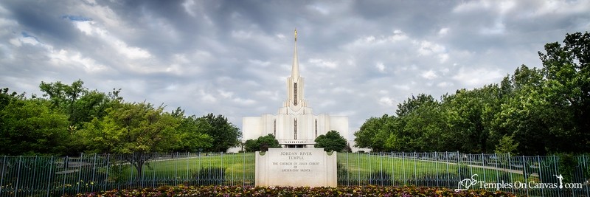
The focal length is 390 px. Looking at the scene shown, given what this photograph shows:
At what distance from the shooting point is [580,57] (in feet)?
67.4

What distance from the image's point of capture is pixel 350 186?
17609mm

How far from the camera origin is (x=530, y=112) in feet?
69.2

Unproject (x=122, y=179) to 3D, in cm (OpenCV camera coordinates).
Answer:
(-802, 376, 1798)

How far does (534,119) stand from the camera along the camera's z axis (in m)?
21.6

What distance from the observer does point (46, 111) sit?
23656mm

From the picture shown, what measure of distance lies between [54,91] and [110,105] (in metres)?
8.50

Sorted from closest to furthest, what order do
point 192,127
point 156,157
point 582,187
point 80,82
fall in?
point 582,187, point 156,157, point 80,82, point 192,127

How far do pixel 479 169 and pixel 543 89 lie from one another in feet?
18.4

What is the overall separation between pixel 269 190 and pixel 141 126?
9.59 meters

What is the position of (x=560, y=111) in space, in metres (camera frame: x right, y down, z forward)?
(13.76, 0.65, 20.12)

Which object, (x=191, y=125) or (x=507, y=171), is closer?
(x=507, y=171)

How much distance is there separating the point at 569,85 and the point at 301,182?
1385 cm

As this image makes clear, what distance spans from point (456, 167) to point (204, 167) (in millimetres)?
12237

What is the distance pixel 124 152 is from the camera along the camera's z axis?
19.8 m

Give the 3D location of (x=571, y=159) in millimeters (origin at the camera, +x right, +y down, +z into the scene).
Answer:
(11289, 2502, 15852)

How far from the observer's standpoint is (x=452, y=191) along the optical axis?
1536cm

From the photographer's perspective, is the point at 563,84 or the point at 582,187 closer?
the point at 582,187

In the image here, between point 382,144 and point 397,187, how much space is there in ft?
123

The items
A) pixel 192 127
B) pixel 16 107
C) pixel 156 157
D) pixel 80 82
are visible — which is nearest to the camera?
pixel 156 157

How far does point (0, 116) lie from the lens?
20.0 meters

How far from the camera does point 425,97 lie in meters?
64.4

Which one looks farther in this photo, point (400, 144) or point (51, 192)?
point (400, 144)
